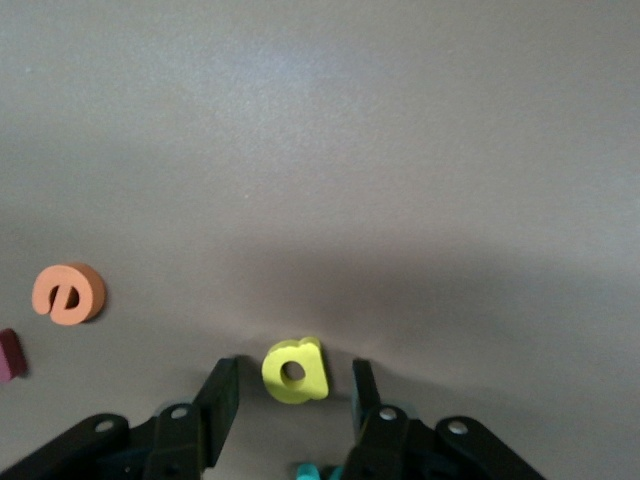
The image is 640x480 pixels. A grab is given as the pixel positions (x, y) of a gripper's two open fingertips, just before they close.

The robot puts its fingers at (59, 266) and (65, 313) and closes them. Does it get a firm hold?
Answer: No

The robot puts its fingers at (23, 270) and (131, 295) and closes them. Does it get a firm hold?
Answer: Yes

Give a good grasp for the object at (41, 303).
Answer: [[54, 238], [98, 342]]

